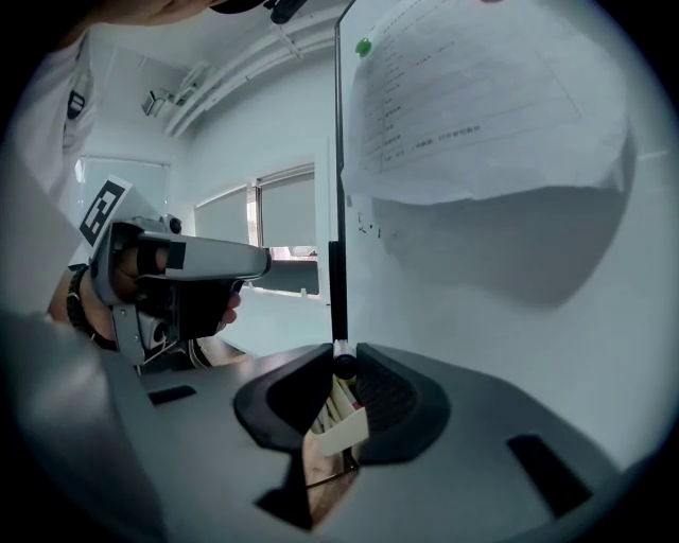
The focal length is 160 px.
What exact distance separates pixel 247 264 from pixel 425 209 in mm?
144

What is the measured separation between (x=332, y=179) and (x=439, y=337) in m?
1.100

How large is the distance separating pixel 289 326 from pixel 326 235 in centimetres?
61.9

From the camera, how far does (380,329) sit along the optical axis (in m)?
0.180

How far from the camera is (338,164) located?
221 millimetres

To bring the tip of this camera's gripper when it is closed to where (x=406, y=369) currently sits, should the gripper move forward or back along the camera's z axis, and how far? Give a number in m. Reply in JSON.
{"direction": "back", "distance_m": 0.041}

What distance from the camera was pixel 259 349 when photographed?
57.8 cm

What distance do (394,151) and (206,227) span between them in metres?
2.482

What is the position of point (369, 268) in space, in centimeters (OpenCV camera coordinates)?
(3.1, 0.3, 18.8)

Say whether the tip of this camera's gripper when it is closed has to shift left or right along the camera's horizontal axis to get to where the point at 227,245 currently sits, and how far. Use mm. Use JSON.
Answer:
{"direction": "left", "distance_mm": 79}

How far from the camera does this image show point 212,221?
1639 mm

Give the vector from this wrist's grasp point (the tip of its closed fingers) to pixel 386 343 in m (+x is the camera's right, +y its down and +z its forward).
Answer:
(0.057, 0.036, 0.065)

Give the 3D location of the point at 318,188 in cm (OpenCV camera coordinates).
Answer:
(-17.1, -53.8, 103.4)

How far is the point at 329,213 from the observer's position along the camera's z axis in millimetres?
1039

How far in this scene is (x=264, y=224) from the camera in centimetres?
141.6

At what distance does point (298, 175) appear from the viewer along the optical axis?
120.6 centimetres

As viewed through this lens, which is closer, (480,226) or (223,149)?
(480,226)

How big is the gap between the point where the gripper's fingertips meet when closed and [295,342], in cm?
62.4

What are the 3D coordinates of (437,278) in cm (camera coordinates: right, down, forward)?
(7.1, 0.9, 11.0)

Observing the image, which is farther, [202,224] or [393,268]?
[202,224]

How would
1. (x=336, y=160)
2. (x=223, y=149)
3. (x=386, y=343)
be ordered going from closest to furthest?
(x=386, y=343) → (x=336, y=160) → (x=223, y=149)

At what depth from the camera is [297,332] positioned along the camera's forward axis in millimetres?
700

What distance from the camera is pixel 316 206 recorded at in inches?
41.80

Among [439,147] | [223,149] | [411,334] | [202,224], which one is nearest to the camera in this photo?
[439,147]

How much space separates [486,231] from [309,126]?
1.452 meters

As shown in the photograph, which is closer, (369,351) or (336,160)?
(369,351)

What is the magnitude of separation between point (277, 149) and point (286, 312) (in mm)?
1309
